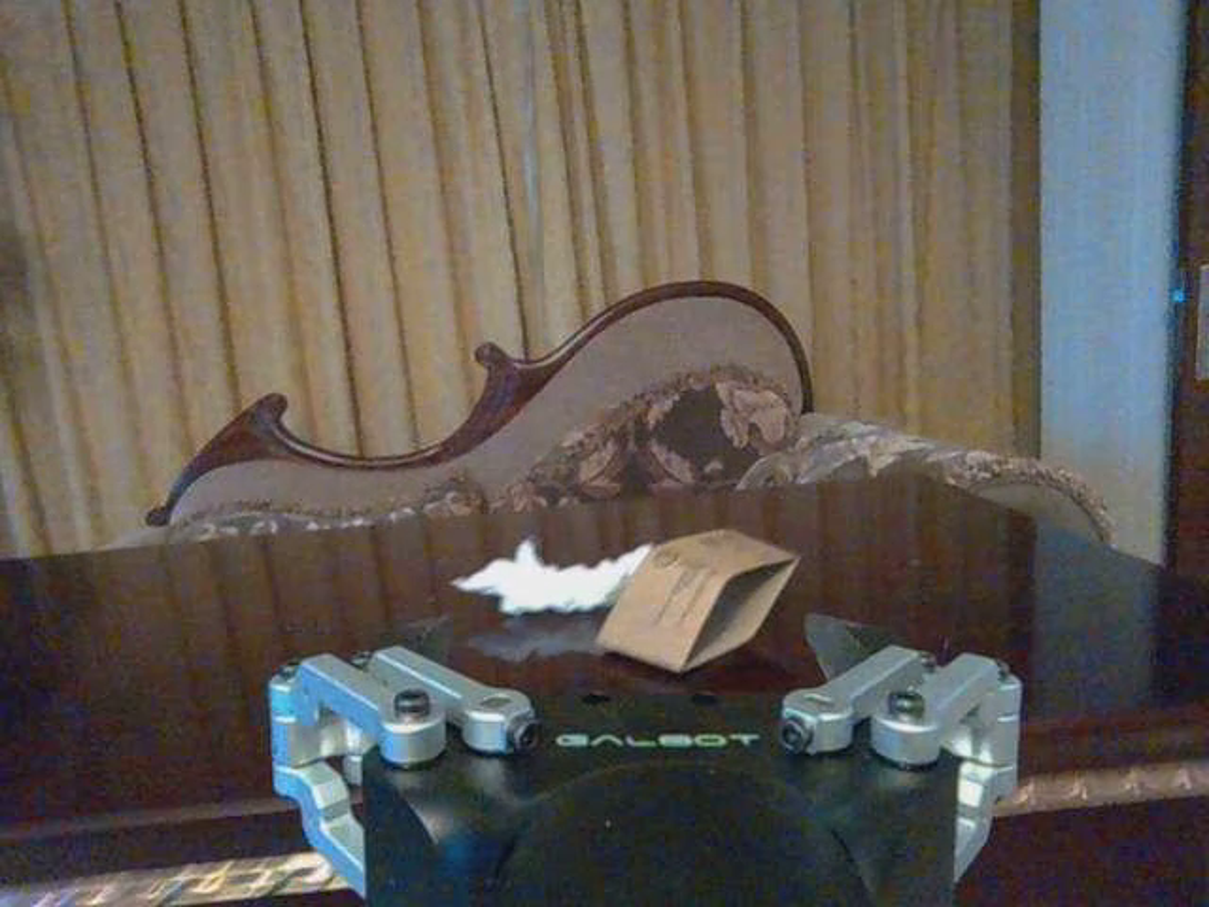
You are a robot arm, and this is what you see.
Input: To pick up the paper tag, how wide is it across, in inches? Round it.
Output: Close to 3 in.
Input: Please give distance of the paper tag near (703, 590) from the white scrap near (526, 584). [inches] Round it.
Output: Looks like 5 in.
Input: How far does the paper tag lie from the point of view of this shot, in inches? Round it.
Output: About 15 in.
